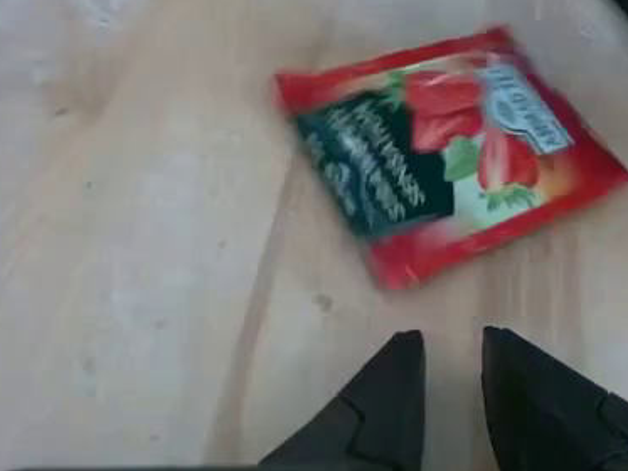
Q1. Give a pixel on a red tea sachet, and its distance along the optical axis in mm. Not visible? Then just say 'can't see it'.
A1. column 447, row 142, 127 millimetres

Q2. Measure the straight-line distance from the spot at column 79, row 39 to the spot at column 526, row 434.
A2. Around 139 millimetres

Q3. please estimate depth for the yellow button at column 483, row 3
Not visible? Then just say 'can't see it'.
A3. can't see it

